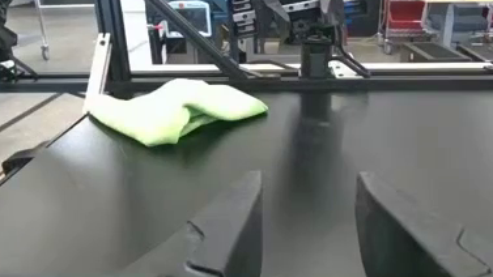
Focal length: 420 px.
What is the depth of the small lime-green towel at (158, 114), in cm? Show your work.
Real span ~ 20.5 cm
Edge pixels: (108, 125), (247, 95)
Apparent span = sqrt((247 - 108)**2 + (125 - 95)**2) = 142 px
Distance from the camera = focal length * real span / apparent span = 420 * 20.5 / 142 = 60.6 cm
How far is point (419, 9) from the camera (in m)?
3.674
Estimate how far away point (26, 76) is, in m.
0.828
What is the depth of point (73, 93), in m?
0.792
